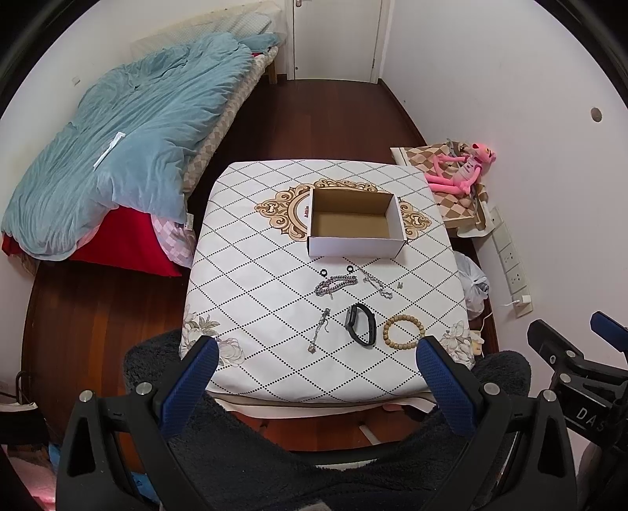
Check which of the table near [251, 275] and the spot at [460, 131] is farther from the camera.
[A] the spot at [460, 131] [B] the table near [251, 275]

A

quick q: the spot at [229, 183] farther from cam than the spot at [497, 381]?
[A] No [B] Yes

B

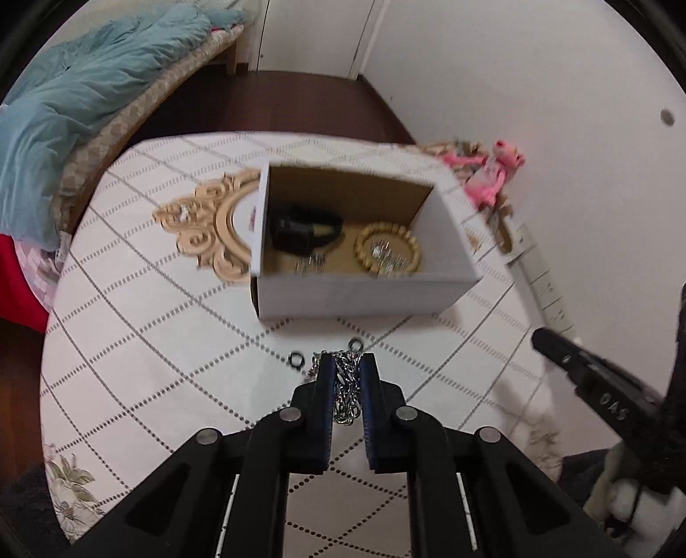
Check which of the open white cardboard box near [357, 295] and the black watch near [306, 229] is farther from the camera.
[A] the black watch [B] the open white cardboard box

A

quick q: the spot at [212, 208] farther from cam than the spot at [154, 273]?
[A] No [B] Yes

B

